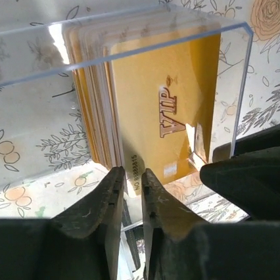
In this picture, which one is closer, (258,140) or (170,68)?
(170,68)

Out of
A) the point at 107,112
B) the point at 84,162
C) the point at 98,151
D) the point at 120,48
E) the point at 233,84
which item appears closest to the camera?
the point at 120,48

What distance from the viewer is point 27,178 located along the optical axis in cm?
17.8

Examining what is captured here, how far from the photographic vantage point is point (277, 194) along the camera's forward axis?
0.127 m

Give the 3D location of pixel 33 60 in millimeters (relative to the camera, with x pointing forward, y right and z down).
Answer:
(142, -54, -41)

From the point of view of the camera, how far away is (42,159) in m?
0.176

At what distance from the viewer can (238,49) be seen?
199mm

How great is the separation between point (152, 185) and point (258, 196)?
0.184ft

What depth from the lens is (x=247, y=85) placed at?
222 millimetres

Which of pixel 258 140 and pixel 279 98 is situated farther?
pixel 279 98

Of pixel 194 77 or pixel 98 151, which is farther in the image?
pixel 98 151

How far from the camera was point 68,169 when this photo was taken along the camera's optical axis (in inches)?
7.42

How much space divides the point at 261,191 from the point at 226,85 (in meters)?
0.104

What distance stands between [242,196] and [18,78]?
0.422 ft

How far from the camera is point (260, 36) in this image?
0.201 m

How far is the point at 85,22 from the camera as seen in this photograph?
142mm

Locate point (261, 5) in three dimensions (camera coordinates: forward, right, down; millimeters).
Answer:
(187, 81, -90)

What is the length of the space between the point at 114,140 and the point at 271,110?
0.173 metres

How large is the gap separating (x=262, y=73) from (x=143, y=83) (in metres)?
0.139

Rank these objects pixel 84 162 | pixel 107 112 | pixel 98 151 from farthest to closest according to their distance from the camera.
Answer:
pixel 84 162
pixel 98 151
pixel 107 112

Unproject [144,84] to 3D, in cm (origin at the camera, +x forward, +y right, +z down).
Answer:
(12.4, 0.2, -2.4)

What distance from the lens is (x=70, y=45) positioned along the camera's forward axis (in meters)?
0.142

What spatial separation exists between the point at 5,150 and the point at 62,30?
0.075 m
